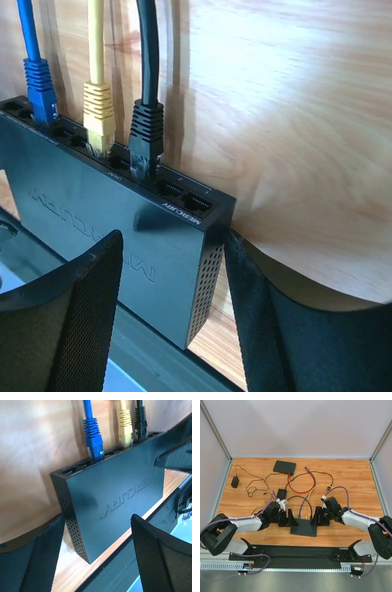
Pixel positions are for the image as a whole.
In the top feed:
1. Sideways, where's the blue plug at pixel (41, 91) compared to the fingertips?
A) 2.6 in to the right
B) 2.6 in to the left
B) 2.6 in to the left
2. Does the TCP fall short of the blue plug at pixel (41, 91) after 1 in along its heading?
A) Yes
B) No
A) Yes
